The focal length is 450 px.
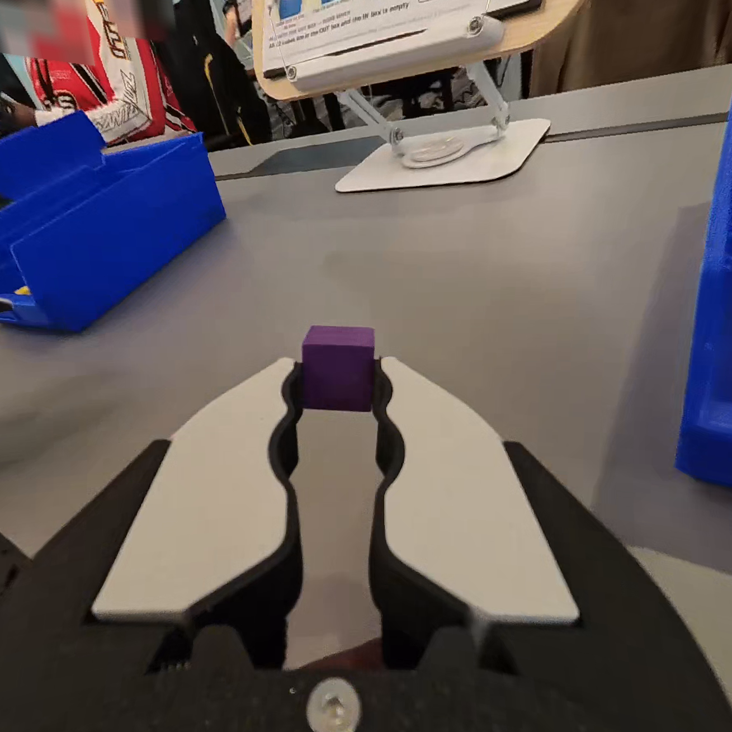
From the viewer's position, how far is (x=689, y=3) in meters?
1.411

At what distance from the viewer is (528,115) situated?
23.85 inches

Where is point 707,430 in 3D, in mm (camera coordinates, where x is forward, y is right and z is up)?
(151, 109, -22)

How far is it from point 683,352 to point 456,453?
213 millimetres

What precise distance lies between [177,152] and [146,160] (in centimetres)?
13.3

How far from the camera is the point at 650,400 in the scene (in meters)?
0.226

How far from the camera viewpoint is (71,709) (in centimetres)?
4.7

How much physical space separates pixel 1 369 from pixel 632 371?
555 mm

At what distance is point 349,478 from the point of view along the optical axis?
0.763 ft

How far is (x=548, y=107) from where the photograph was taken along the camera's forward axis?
0.608 metres

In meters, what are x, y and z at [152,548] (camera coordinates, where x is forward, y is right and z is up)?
(0.067, -0.034, -0.029)

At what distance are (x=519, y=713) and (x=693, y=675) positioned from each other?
0.084 feet

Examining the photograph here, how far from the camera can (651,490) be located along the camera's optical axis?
0.627ft

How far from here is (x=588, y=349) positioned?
263 mm

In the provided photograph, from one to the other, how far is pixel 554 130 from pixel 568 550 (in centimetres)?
57.7

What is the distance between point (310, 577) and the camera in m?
0.195

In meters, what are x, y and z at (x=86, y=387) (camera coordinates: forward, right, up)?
(0.373, -0.242, -0.021)
